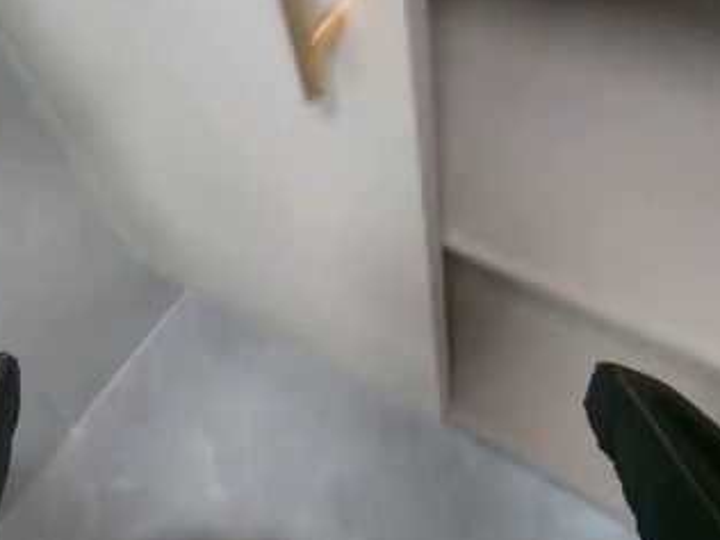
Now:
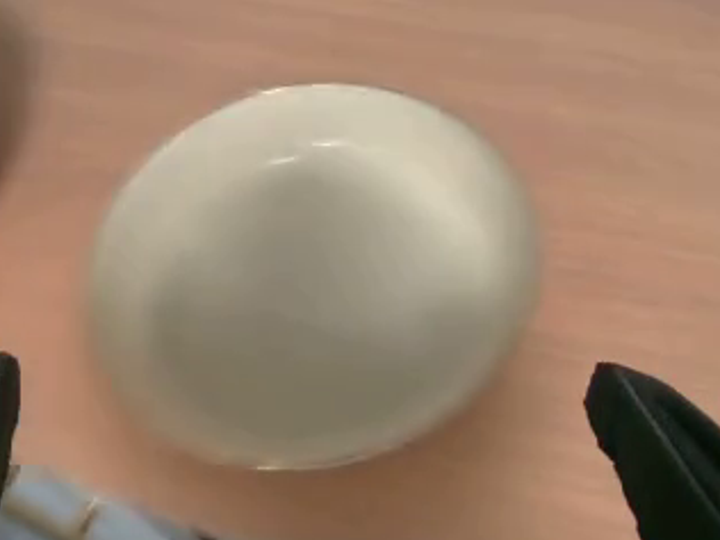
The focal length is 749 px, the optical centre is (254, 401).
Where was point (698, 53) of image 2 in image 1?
out of view
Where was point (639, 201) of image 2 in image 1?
out of view
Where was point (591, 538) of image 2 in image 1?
out of view
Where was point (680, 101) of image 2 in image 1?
out of view
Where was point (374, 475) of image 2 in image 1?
out of view
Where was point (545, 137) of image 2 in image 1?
out of view
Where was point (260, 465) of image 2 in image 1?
out of view
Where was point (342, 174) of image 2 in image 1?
out of view
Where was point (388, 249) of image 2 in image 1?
out of view
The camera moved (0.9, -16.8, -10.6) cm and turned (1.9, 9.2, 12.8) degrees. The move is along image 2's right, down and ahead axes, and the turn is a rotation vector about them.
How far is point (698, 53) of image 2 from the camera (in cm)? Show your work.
In image 1: out of view, so can't triangulate
Depth by eye ≈ 24.2 cm
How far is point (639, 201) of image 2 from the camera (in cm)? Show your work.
In image 1: out of view, so can't triangulate
Depth by eye ≈ 22.5 cm
